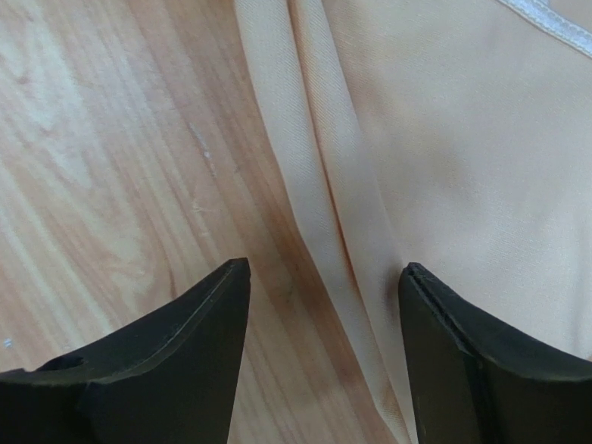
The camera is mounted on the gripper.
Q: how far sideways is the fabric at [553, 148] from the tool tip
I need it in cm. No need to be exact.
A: 8 centimeters right
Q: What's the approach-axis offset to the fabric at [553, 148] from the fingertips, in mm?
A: ~51 millimeters
